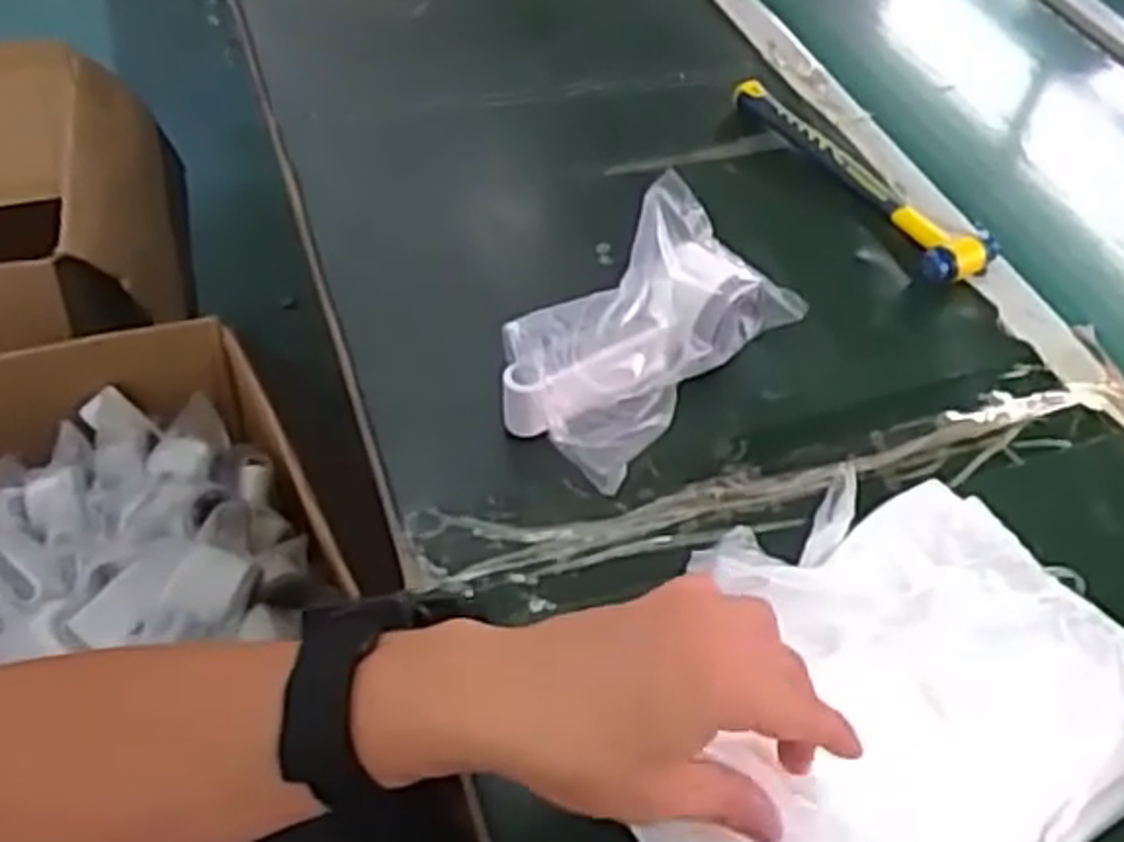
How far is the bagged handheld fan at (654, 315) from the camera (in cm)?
63.9
